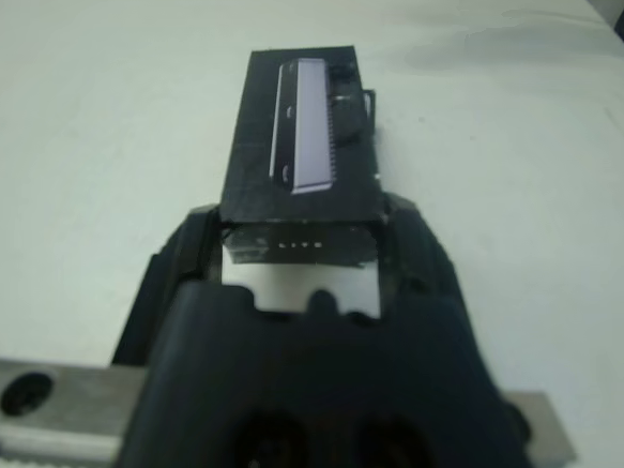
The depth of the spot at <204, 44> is 26.6 cm.
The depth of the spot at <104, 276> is 13.9 cm.
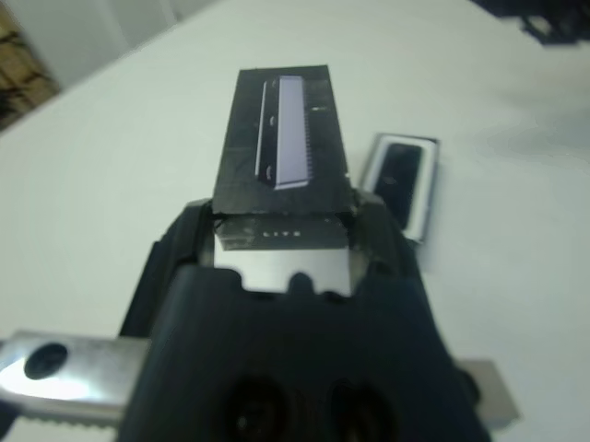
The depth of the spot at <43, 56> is 183.5 cm.
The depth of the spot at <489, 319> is 15.1 cm.
